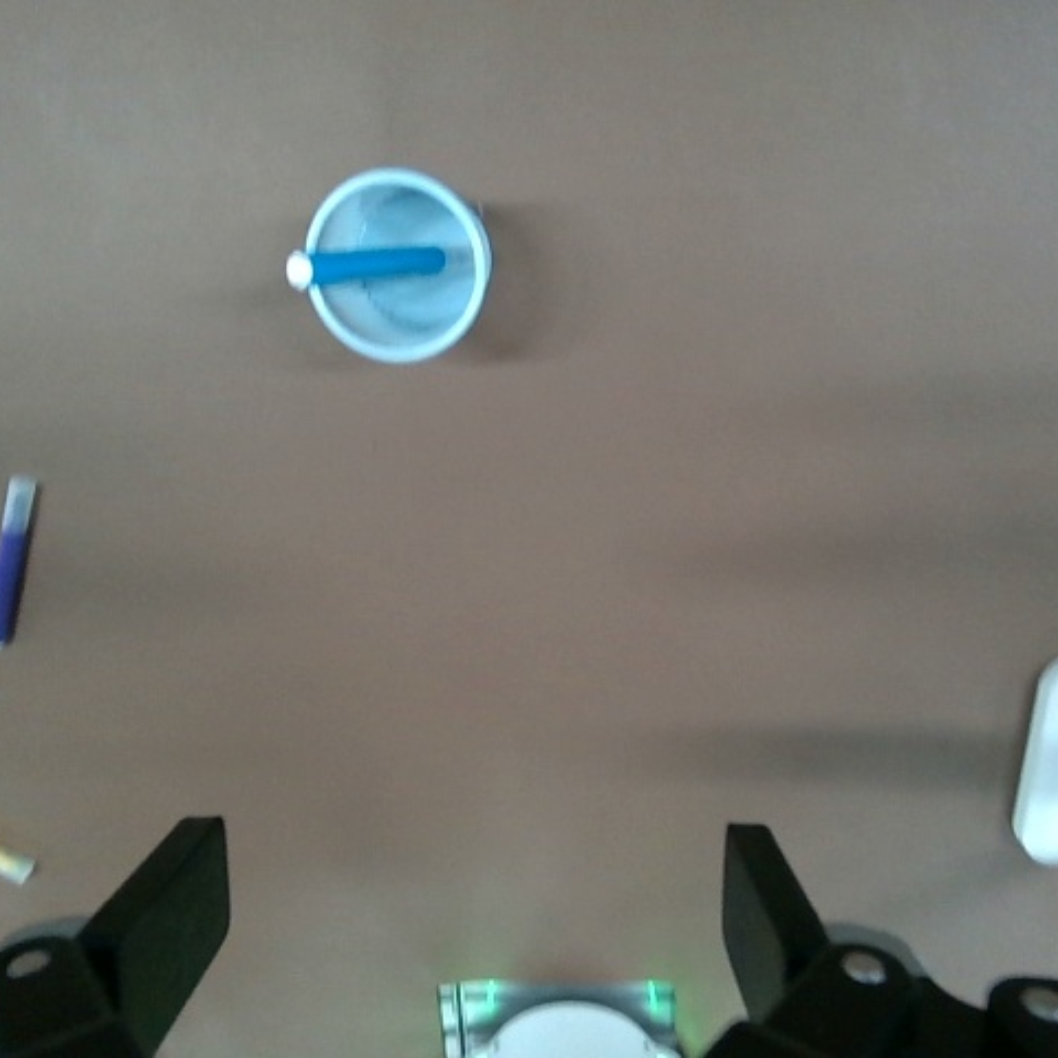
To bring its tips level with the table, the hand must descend 402 millimetres.
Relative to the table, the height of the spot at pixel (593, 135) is 0 millimetres.
